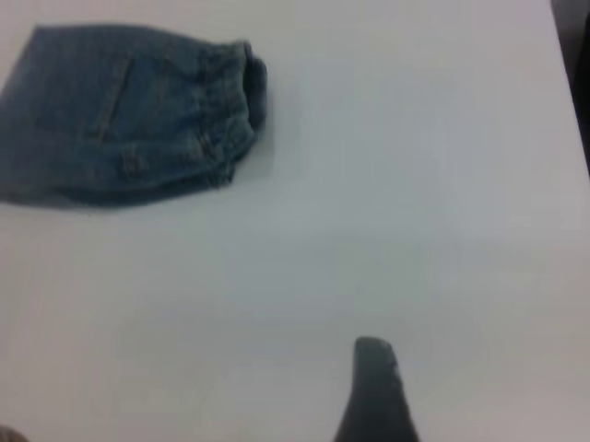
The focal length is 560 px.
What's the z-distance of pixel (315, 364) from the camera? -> 41cm
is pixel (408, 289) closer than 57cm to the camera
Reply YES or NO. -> YES
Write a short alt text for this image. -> Folded blue denim-like fabric on a white surface, seen from a gripper's camera.
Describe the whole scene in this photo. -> A folded piece of dark blue, denim-like fabric lies on a plain white surface toward the upper left. A dark gripper finger pokes in from the bottom edge, and a dark area is visible along the right side. Most of the surface is empty.
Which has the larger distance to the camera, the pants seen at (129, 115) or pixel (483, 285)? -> the pants seen at (129, 115)
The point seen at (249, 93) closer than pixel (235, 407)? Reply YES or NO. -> NO
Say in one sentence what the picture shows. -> The picture shows a folded dark blue cloth item on a mostly bare white surface, with a dark gripper finger at the bottom edge.
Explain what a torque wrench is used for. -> A torque wrench is used to tighten a bolt or nut to a specific torque.
